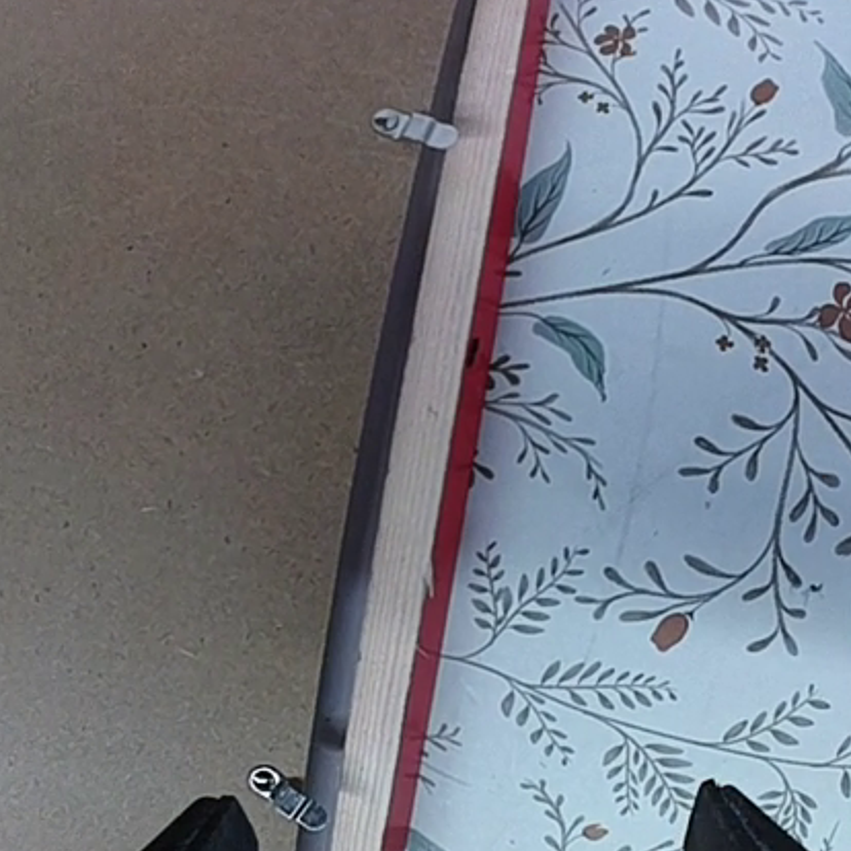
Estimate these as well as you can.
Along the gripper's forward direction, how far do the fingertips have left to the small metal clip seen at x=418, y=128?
Around 5.6in
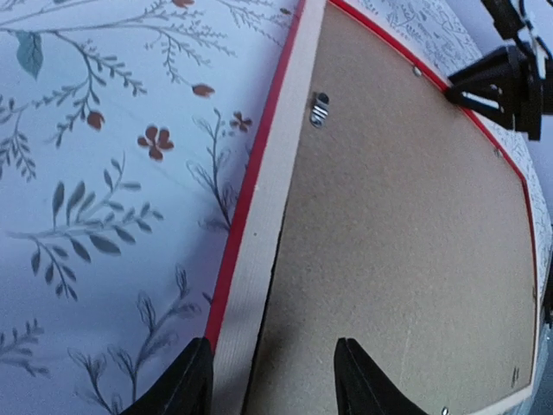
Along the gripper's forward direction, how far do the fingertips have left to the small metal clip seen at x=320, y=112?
Around 4.4in
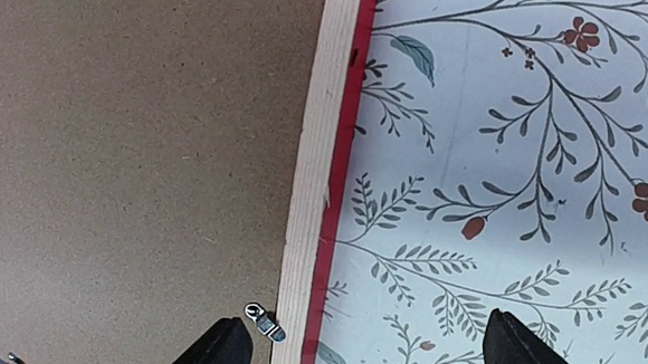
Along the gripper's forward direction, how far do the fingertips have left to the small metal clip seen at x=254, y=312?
Around 2.0in
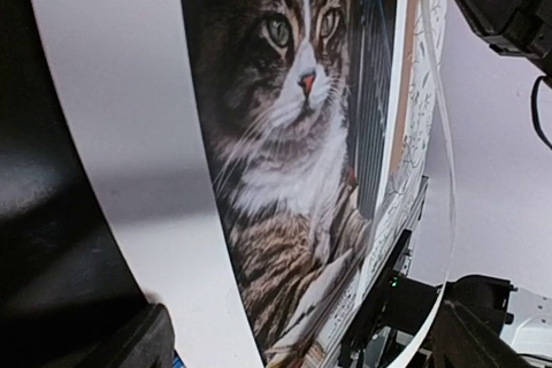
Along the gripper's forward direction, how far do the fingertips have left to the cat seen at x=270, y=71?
Around 2.1in
